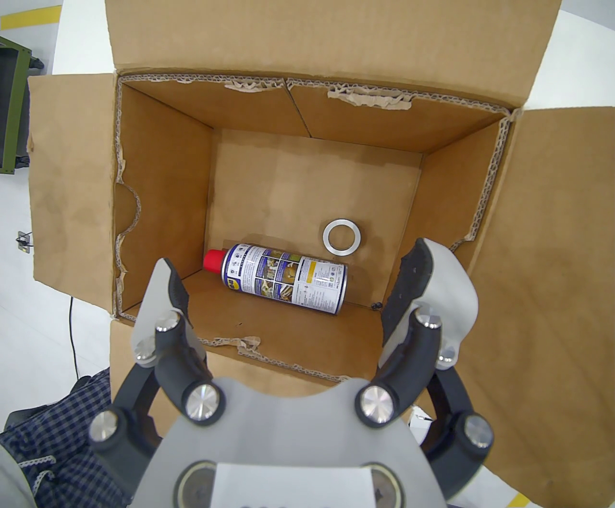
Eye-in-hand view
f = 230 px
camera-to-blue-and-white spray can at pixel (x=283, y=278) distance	27.9 cm.
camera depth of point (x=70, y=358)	119.2 cm.
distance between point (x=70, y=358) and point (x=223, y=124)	169.1 cm.
